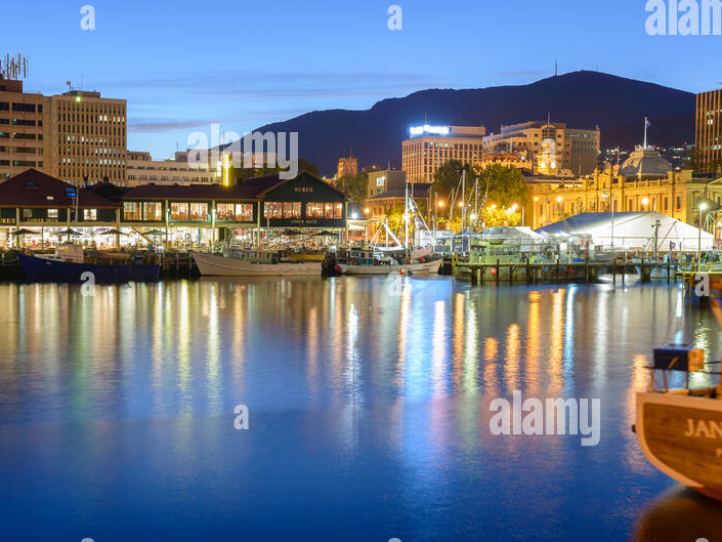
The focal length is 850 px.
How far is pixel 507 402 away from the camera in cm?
2643

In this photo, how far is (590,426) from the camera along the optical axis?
23.4m

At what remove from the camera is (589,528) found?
15.9 metres

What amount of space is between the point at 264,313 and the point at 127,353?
632 inches

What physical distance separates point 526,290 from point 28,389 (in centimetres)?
4987

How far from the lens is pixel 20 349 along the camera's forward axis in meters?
33.7

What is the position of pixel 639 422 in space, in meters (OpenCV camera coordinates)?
(4.69, 2.56, 15.72)

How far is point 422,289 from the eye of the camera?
222 feet

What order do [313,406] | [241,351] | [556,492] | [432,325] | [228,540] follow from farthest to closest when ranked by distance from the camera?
[432,325] → [241,351] → [313,406] → [556,492] → [228,540]

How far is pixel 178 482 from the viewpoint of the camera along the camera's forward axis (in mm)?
17741

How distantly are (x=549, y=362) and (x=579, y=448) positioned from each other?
13054mm

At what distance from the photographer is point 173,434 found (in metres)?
21.5

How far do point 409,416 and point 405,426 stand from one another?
3.95 ft

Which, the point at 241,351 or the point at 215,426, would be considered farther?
the point at 241,351

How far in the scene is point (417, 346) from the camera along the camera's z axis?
123 ft

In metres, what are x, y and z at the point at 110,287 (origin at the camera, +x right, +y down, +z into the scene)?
(-19.78, 1.37, 65.74)

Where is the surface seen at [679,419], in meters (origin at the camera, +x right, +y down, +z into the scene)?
(5.16, 2.40, 15.17)

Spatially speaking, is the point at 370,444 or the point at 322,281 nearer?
the point at 370,444

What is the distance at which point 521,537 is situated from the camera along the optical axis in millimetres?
15575

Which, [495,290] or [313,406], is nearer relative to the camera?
[313,406]

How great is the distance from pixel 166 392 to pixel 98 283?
4489 cm

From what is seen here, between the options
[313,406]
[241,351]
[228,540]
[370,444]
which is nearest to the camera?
[228,540]

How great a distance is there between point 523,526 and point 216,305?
126ft
